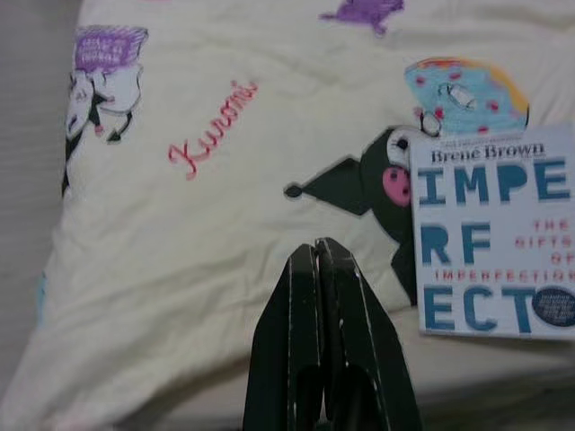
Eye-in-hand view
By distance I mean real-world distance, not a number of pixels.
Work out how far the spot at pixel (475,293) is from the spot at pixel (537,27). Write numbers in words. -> Thirty-six centimetres.
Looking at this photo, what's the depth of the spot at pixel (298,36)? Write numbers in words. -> Forty-seven centimetres.
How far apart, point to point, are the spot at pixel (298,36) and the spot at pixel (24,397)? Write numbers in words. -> Forty-eight centimetres.
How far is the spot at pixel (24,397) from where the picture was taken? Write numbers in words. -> Thirty-two centimetres.
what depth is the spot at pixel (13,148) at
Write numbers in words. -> Ninety-nine centimetres.
